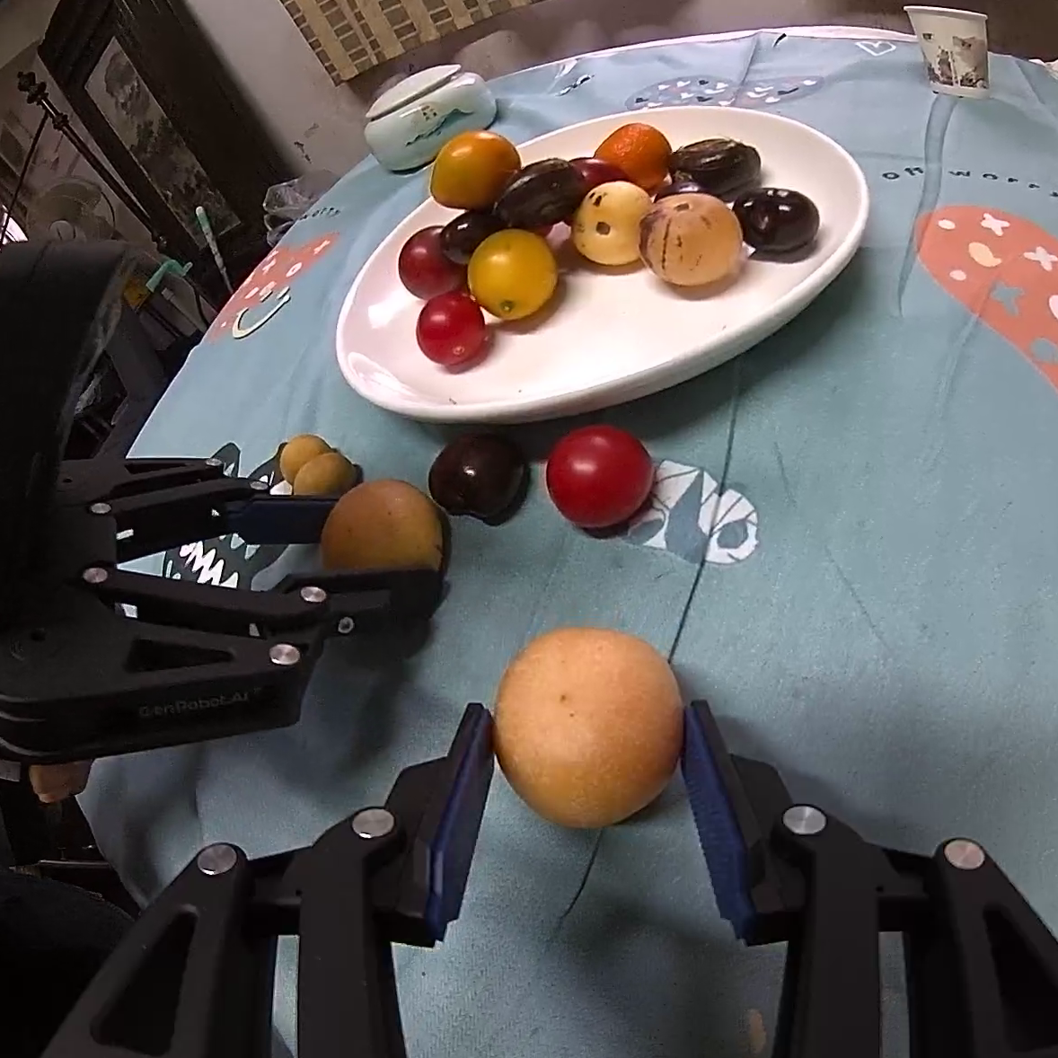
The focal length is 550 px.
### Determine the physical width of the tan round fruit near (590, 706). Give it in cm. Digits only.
3.9

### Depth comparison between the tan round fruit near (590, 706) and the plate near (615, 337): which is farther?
plate

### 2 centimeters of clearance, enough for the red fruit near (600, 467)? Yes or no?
no

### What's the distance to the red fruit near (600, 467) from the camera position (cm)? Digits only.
15.3

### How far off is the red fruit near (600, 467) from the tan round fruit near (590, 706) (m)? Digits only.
0.074

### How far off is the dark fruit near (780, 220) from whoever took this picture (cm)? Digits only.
16.9

